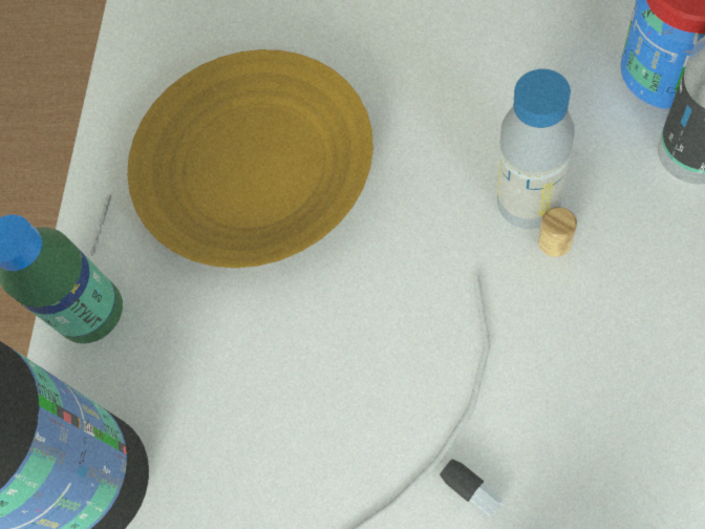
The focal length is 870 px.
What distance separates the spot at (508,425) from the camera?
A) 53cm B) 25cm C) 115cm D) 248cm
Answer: A
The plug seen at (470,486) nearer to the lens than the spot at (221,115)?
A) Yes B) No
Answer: A
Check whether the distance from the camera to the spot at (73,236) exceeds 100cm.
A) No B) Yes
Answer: A
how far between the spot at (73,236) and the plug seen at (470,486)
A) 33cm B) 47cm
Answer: A
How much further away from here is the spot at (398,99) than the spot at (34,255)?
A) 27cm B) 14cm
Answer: B
